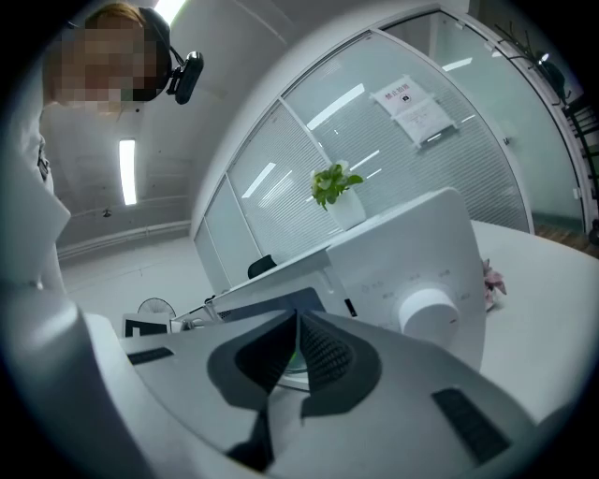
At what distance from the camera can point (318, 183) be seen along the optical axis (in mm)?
270

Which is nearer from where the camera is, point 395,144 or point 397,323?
point 397,323

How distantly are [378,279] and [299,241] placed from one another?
3.639 ft

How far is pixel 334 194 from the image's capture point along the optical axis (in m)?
0.244

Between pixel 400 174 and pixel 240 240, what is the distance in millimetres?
1732

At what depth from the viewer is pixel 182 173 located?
7.408ft

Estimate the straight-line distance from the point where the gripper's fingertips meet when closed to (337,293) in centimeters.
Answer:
5.1

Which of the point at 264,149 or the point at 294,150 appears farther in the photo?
the point at 264,149

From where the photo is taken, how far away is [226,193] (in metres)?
1.671

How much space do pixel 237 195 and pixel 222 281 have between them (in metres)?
1.625

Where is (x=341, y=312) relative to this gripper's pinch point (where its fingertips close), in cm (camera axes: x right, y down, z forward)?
(4.8, 2.3, 2.9)

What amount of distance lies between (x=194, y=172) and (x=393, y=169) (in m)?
3.093

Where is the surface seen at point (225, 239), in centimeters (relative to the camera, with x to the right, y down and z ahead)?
(-111.5, -0.7, 189.7)

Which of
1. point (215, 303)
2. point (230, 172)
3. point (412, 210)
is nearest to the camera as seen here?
point (412, 210)

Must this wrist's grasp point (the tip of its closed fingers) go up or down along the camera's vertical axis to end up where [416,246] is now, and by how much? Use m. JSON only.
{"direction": "up", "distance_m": 0.049}

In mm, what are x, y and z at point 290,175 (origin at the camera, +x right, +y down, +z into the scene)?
(-94, -534, 1108)

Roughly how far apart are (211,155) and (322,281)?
244.7cm

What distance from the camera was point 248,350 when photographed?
52 millimetres

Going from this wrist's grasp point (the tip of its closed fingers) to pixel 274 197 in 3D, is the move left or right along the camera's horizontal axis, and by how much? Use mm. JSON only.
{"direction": "left", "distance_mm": 241}

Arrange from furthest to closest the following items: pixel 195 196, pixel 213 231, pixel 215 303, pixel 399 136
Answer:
pixel 195 196 → pixel 213 231 → pixel 399 136 → pixel 215 303

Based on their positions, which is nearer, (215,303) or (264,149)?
(215,303)

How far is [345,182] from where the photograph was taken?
0.239 meters

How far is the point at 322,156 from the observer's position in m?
0.933

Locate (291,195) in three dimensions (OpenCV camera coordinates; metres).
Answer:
(-0.086, -0.364, 1.144)

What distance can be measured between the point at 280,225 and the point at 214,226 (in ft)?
4.571

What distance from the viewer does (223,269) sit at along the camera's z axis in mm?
2147

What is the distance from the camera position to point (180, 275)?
2418mm
